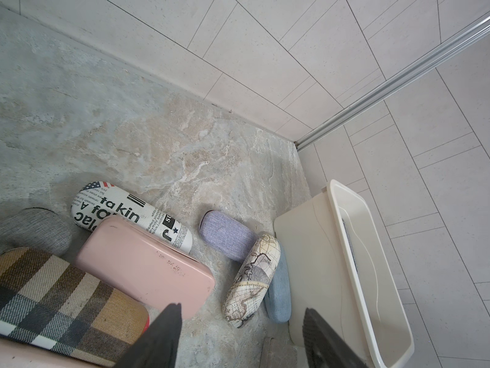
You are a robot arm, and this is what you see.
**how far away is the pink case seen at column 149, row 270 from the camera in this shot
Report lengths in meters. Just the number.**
0.248

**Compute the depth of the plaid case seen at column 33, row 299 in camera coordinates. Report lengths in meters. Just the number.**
0.168

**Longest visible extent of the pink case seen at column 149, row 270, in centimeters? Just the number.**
15.9

